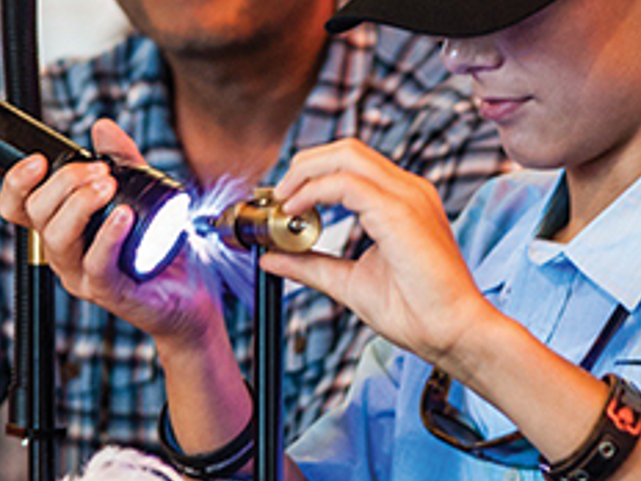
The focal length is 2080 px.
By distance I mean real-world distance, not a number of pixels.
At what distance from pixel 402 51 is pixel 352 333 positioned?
1.27 feet

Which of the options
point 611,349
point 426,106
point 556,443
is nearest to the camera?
point 556,443

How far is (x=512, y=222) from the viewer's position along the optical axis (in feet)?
6.00

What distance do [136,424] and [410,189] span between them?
3.24 feet

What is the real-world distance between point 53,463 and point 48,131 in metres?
0.28

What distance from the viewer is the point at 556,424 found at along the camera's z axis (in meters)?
1.35

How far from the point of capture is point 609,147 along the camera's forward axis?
165 centimetres

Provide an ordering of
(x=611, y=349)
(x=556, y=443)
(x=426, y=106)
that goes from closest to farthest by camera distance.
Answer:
(x=556, y=443)
(x=611, y=349)
(x=426, y=106)

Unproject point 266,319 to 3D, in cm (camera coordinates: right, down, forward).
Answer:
(-4, 6, 151)

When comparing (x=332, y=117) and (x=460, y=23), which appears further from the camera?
(x=332, y=117)

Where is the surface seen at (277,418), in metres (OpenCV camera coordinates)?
(-0.03, 0.13, 1.53)

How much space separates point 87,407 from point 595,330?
0.86 m

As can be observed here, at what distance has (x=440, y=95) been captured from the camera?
7.51 ft

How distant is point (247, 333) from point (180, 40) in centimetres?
32

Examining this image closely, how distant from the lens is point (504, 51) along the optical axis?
158 centimetres

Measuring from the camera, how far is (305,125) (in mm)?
2321

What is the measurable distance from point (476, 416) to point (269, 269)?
295 mm

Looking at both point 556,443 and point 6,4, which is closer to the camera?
point 556,443

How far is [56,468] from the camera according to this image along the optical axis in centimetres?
171

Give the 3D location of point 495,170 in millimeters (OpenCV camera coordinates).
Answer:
(181, -72, 2136)

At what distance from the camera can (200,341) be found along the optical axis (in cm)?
170

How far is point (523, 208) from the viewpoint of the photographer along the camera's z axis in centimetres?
183

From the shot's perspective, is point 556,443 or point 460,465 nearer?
point 556,443
